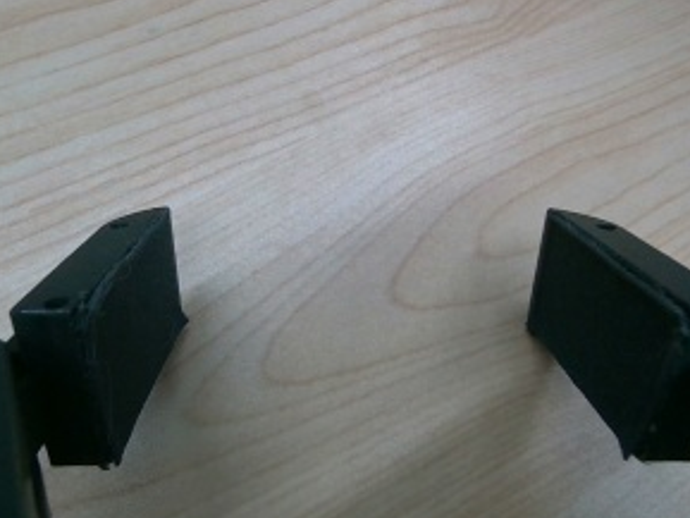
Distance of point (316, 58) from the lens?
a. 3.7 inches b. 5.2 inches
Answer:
b
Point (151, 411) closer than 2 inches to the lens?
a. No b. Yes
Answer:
a
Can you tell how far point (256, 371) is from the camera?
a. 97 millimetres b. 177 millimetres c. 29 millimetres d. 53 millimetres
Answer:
a
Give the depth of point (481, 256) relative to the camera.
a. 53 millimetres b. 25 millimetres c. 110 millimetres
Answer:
c
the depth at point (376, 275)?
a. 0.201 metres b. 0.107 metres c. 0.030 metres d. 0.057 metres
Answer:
b
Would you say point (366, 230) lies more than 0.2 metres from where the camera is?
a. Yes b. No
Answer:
b
